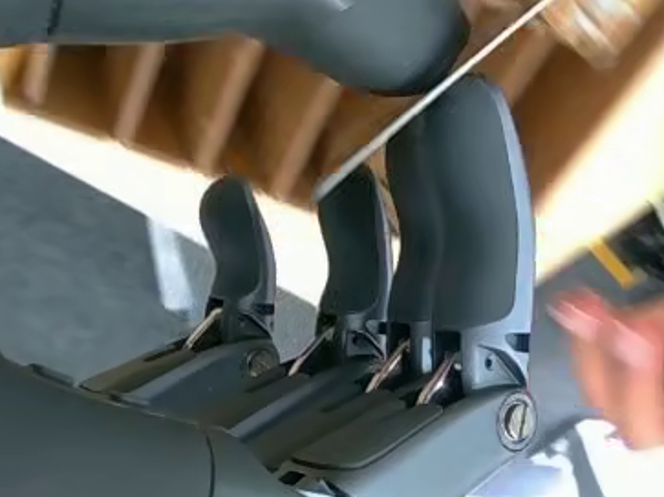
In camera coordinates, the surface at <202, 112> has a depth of 11.6 inches.
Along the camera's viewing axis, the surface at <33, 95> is 11.5 inches out.
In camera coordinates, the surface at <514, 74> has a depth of 10.2 inches.
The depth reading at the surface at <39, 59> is 11.5 inches.
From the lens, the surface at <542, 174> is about 11.1 inches away.
